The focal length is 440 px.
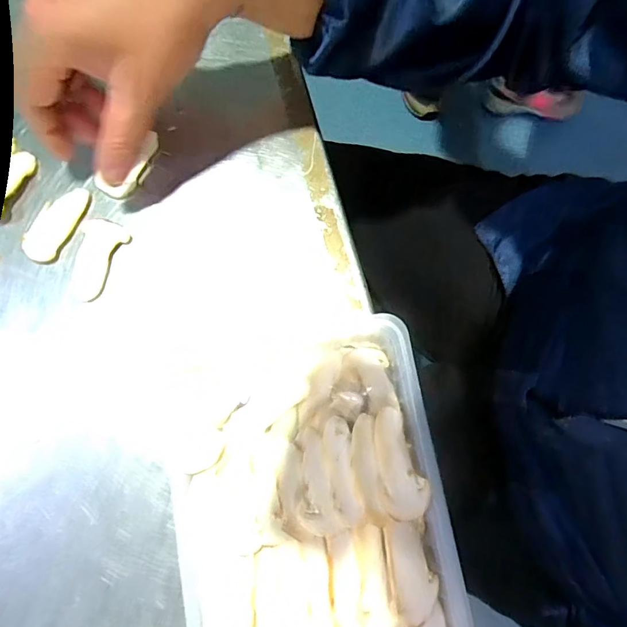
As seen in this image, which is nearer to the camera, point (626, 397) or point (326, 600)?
point (626, 397)

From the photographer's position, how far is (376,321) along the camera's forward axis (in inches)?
10.42

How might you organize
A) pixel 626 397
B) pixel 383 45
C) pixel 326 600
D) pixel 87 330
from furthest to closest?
pixel 87 330
pixel 383 45
pixel 326 600
pixel 626 397

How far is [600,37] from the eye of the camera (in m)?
0.226

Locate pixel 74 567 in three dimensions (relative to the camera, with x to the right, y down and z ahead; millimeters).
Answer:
(-138, 147, 254)

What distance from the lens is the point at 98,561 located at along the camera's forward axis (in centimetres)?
25.5

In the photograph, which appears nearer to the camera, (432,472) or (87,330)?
(432,472)

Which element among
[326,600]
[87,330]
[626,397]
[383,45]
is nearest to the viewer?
[626,397]

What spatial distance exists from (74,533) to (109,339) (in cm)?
11.5

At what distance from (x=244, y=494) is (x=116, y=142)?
8.06 inches

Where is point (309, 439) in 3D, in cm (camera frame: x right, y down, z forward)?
(-0.2, 7.2, 25.1)

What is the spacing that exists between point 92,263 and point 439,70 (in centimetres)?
25.9

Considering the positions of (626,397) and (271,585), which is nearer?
(626,397)

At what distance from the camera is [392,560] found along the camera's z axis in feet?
0.759

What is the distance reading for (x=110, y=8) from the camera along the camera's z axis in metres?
0.206

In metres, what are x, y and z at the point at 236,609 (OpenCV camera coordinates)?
(-0.039, 0.151, 0.224)

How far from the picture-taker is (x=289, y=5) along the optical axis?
0.230m

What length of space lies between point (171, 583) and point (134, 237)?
8.31 inches

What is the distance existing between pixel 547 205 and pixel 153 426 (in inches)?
14.17

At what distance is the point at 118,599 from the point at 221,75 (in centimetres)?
34.5

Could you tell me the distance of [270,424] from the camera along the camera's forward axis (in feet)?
0.831

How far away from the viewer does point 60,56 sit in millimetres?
215

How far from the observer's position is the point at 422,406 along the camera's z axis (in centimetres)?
25.2
